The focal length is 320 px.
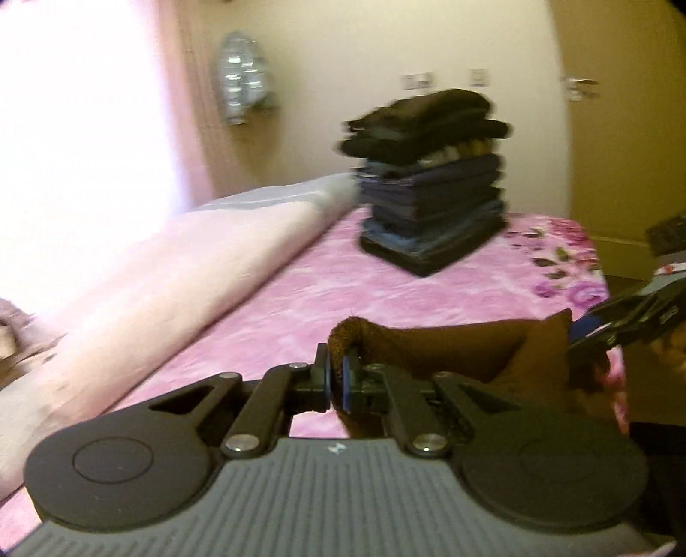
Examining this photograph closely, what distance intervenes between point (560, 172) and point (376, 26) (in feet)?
4.210

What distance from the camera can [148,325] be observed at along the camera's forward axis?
0.500 m

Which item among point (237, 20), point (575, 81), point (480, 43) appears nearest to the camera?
point (575, 81)

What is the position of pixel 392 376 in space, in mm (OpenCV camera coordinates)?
(18, 32, 96)

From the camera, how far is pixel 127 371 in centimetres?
44.3

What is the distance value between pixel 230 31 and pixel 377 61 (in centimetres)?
110.6

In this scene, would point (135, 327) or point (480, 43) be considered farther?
point (480, 43)

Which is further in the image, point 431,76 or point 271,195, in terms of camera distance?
point 431,76

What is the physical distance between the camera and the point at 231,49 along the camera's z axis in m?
1.595

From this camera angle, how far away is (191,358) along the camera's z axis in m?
0.499

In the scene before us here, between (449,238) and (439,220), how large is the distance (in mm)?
44

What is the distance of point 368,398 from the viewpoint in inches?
3.77

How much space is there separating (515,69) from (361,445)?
5.840 feet

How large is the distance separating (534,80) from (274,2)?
1708 millimetres

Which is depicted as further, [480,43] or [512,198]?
[512,198]

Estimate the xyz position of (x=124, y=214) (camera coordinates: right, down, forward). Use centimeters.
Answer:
(-101.0, -28.4, 127.1)

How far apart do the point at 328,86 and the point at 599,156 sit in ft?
5.189

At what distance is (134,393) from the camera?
431 mm

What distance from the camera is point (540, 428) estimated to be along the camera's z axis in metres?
0.056

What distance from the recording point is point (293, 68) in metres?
1.785

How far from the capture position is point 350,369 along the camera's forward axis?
4.25 inches

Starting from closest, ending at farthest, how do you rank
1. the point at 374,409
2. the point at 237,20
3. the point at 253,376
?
the point at 374,409
the point at 253,376
the point at 237,20

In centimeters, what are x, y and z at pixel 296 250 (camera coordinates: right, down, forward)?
(-9.8, -5.7, 80.6)
